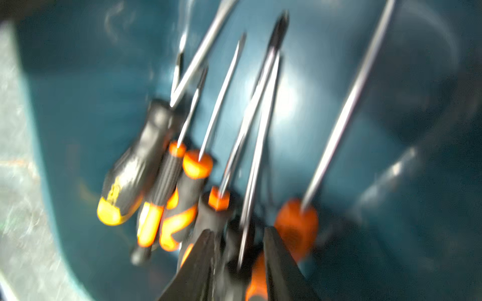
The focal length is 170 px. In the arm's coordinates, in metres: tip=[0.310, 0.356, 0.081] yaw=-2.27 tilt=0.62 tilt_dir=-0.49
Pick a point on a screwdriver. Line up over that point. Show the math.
Screwdriver: pixel (181, 208)
Where the gripper would land: (248, 235)
Error right in the picture: about -0.046 m
Error up in the picture: about 0.013 m
Picture right, in the arm's axes = (cos(yaw), sin(yaw)) = (cos(-2.27), sin(-2.27)) = (-0.644, -0.765)
Picture up, in the arm's axes = (-sin(yaw), cos(yaw)) = (0.765, -0.644)
Move = error right * picture right + error up * picture up = -0.046 * (-0.644, -0.765) + 0.013 * (0.765, -0.644) = (0.040, 0.027) m
Goal = tip + move = (0.310, 0.356) + (0.040, 0.027) = (0.350, 0.383) m
Length of the move = sqrt(0.040^2 + 0.027^2) = 0.048 m
Lined up already (within 0.02 m)? 0.048 >= 0.02, so no
